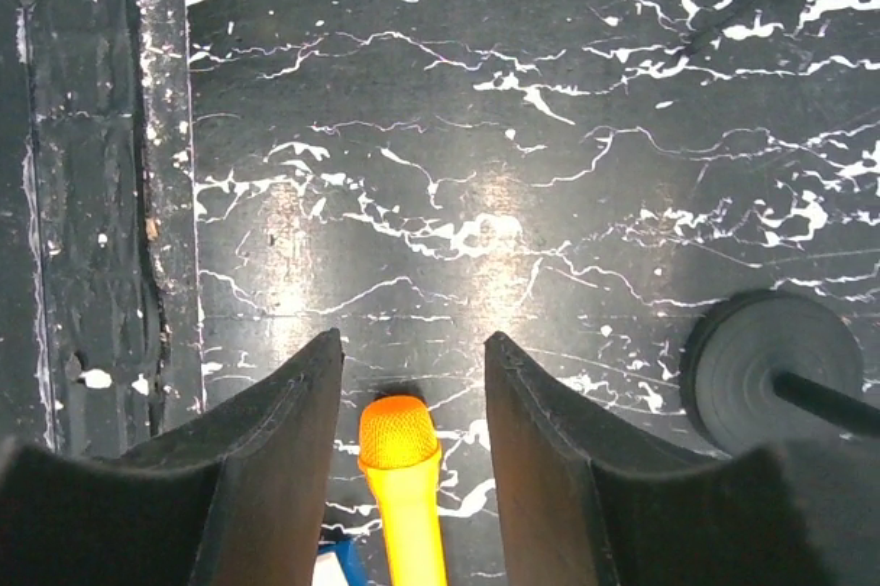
The microphone lies ahead of the gripper tips, along the gripper axis, by 5.0 cm.
To line the gripper up with the microphone, it needs to move 0.9 cm left.
